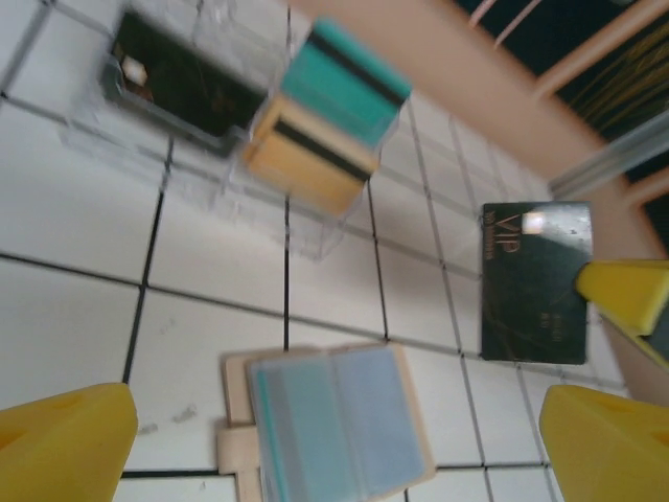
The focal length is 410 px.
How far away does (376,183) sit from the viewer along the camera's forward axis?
44.6 centimetres

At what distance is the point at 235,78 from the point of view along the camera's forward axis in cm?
26.4

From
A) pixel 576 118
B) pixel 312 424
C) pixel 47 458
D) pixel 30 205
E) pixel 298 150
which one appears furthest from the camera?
pixel 576 118

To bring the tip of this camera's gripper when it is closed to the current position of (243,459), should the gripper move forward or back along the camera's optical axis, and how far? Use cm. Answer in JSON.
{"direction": "forward", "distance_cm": 13.4}

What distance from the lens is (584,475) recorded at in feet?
0.26

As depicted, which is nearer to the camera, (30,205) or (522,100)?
(30,205)

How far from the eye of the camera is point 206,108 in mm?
272

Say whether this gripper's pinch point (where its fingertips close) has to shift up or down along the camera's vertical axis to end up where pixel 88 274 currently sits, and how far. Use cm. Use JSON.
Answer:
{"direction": "up", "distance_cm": 2.2}

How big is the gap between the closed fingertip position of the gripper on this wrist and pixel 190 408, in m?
0.17

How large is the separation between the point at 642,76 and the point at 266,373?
0.74m

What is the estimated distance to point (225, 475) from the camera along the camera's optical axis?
0.23 meters

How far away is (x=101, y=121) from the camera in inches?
10.81

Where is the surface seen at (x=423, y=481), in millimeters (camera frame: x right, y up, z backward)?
(68, -170, -305)

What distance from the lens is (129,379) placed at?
8.64 inches

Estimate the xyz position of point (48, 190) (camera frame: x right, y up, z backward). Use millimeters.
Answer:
(-164, 36, -236)

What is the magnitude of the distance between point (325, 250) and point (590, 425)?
283mm

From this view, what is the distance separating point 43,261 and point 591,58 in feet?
2.40

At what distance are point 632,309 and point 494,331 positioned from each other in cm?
6.2

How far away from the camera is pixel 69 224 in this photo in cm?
23.5

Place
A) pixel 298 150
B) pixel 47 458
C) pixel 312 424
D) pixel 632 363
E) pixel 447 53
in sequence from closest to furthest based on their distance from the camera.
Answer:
1. pixel 47 458
2. pixel 312 424
3. pixel 298 150
4. pixel 447 53
5. pixel 632 363

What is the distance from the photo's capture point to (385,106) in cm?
32.2

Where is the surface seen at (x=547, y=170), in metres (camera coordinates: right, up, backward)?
(0.423, 0.162, -0.809)

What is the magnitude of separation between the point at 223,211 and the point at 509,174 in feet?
1.87

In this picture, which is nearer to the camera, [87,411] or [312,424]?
[87,411]

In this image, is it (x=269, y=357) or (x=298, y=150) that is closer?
(x=269, y=357)

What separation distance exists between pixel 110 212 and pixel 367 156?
182 mm

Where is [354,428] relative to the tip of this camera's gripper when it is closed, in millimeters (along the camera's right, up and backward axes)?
(14, -86, -190)
